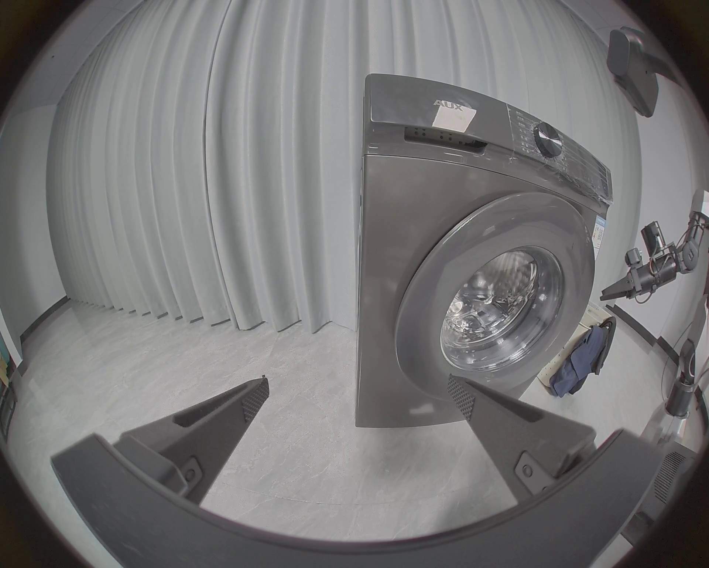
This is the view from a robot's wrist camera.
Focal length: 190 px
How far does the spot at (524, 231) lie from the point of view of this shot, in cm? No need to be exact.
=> The spot at (524, 231) sits about 23 centimeters away.
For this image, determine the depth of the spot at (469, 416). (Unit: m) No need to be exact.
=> Close to 0.07 meters.
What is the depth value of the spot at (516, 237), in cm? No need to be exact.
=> Close to 24 centimeters.
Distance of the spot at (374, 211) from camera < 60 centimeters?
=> yes
